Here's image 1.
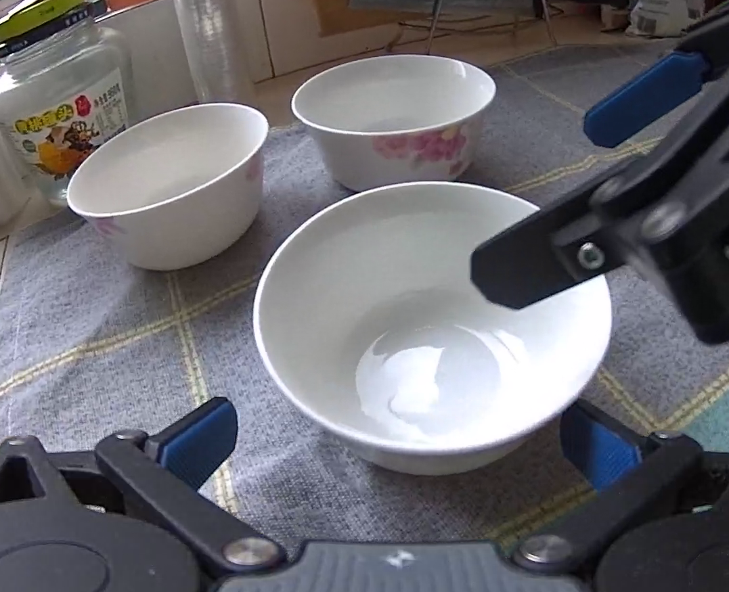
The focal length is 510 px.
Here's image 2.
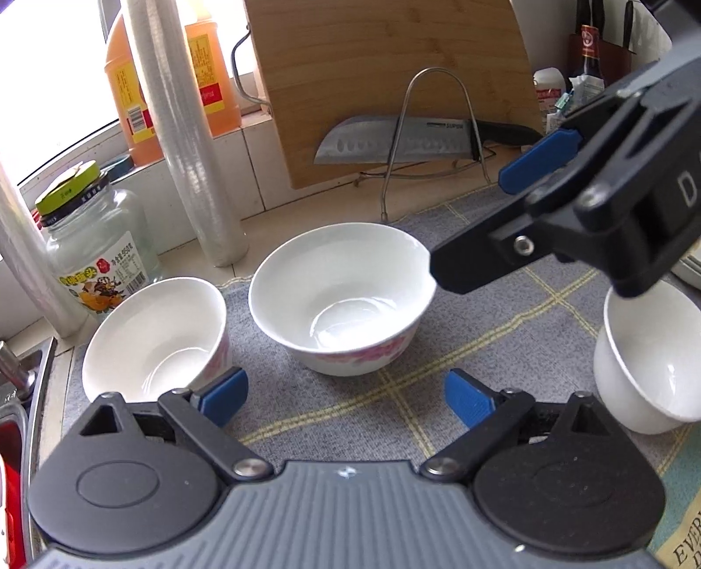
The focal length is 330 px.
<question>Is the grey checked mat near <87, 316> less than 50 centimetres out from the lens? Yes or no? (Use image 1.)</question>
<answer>yes</answer>
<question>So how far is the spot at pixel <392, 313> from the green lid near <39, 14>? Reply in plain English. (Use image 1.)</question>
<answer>Looks like 29.5 centimetres.</answer>
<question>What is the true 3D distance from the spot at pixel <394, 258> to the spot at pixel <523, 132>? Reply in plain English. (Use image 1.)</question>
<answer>They're about 18.6 centimetres apart.</answer>
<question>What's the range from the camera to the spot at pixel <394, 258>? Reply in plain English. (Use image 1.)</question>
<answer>Around 18.5 centimetres.</answer>
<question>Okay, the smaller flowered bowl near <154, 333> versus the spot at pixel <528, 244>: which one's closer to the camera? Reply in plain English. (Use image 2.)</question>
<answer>the spot at pixel <528, 244></answer>
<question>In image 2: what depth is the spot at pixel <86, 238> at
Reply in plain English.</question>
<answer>Somewhere near 20.6 centimetres.</answer>
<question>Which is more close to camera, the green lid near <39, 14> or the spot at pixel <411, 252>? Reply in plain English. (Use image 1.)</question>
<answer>The spot at pixel <411, 252> is the nearer one.</answer>
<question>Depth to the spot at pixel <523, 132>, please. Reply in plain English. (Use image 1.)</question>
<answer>It's roughly 31.4 centimetres from the lens.</answer>
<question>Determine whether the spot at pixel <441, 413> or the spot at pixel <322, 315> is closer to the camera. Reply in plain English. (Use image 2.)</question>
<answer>The spot at pixel <441, 413> is closer to the camera.</answer>
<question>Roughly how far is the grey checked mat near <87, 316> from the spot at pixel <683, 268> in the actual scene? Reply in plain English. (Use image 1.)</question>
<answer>Approximately 25.5 centimetres.</answer>
